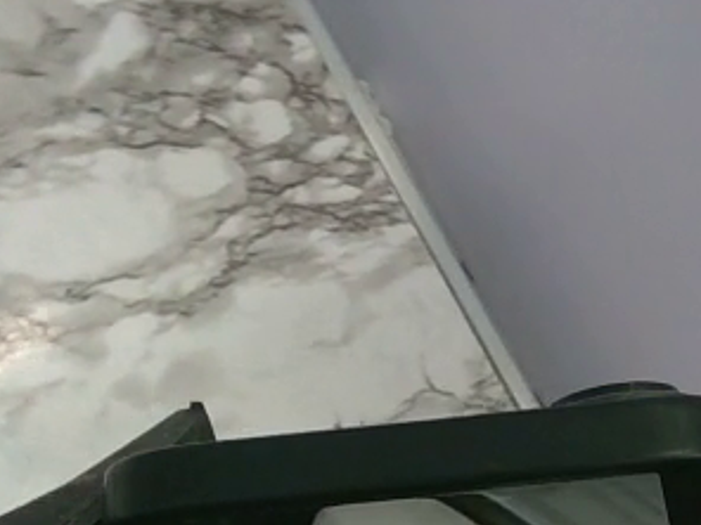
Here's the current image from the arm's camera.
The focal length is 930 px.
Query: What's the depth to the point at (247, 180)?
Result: 43.6 cm or so.
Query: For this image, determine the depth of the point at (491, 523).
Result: I'd estimate 11.1 cm.
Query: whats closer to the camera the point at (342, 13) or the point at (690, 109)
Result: The point at (690, 109) is closer.
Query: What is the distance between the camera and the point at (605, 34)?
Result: Somewhere near 38.1 cm.
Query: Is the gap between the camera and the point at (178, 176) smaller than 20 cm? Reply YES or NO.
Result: NO.
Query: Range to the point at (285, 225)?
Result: Approximately 44.0 cm.
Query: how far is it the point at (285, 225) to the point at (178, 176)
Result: I get 5.2 cm.
